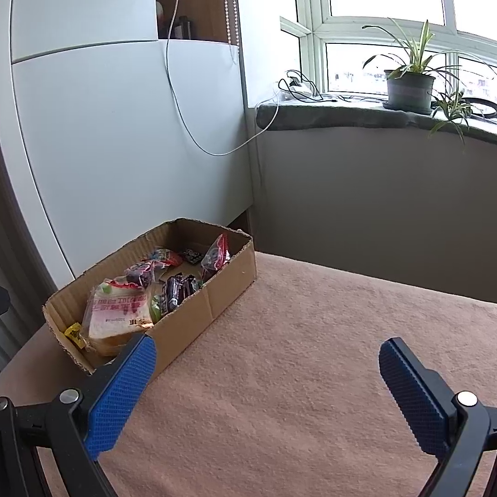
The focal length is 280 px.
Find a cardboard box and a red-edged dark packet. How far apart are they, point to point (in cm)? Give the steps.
Cardboard box: at (173, 334), depth ≈ 26.9 cm
Red-edged dark packet: at (217, 258), depth ≈ 32.0 cm
Offset across the image ≈ 8.6 cm
Depth offset = 32.0 - 26.9 = 5.1 cm
Straight-line distance = √(offset across the image² + depth offset²) = √(8.6² + 5.1²) = 10.0 cm
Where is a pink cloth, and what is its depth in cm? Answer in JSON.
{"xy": [272, 441], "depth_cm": 20.6}
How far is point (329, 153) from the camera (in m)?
0.719
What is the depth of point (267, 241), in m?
0.989
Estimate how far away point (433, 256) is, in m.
0.724
